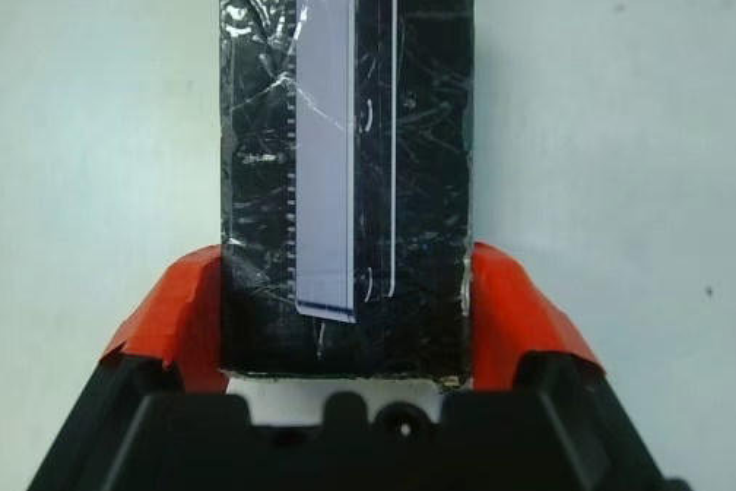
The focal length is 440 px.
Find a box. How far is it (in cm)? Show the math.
Location: (348, 22)
Edges: (221, 154), (469, 154)
Span in the image = 469 - 221 = 248 px
True span ≈ 5.7 cm
Distance from the camera = focal length × true span / span in the image = 440 × 5.7 / 248 = 10.1 cm
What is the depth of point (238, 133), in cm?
10.1
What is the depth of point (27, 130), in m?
0.133
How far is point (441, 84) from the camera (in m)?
0.097
